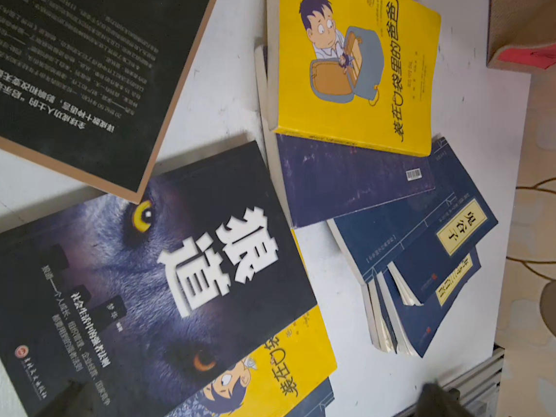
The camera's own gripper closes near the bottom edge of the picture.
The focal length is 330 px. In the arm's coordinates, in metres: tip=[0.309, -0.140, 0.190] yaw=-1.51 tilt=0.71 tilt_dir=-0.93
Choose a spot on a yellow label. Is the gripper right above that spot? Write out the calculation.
Yellow label: at (469, 218)
Spot straight below the gripper: (121, 276)
Gap right in the picture ≈ 0.418 m
Gap up in the picture ≈ 0.014 m
Picture right, in the arm's axes = (cos(yaw), sin(yaw)) = (cos(-1.51), sin(-1.51)) = (0.061, -0.998)
Picture up, in the arm's axes = (-sin(yaw), cos(yaw)) = (0.998, 0.061)
Move = gap right * picture right + gap up * picture up = 0.418 * (0.061, -0.998) + 0.014 * (0.998, 0.061) = (0.039, -0.416) m
Goal = tip + move = (0.309, -0.140) + (0.039, -0.416) = (0.348, -0.556) m
Distance to move = sqrt(0.039^2 + (-0.416)^2) = 0.418 m
Lined up (within 0.02 m)? 0.418 >= 0.02, so no
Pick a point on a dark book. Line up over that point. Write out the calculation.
Dark book: at (24, 33)
Spot straight below the gripper: (121, 276)
Gap right in the picture ≈ -0.046 m
Gap up in the picture ≈ 0.137 m
Picture right, in the arm's axes = (cos(yaw), sin(yaw)) = (cos(-1.51), sin(-1.51)) = (0.061, -0.998)
Picture up, in the arm's axes = (-sin(yaw), cos(yaw)) = (0.998, 0.061)
Move = gap right * picture right + gap up * picture up = -0.046 * (0.061, -0.998) + 0.137 * (0.998, 0.061) = (0.134, 0.054) m
Goal = tip + move = (0.309, -0.140) + (0.134, 0.054) = (0.443, -0.086) m
Distance to move = sqrt(0.134^2 + 0.054^2) = 0.144 m
Already lined up (within 0.02 m)? 0.144 >= 0.02, so no
